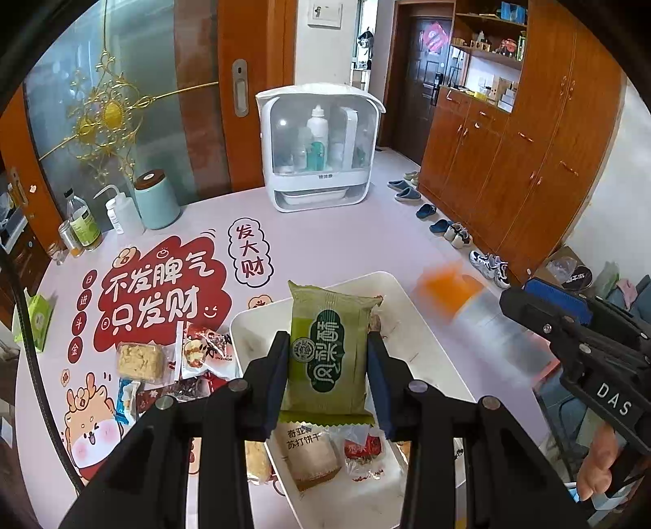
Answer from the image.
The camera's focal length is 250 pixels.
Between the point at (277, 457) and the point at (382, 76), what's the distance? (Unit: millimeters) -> 3377 mm
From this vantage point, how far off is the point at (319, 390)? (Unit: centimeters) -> 10.3 cm
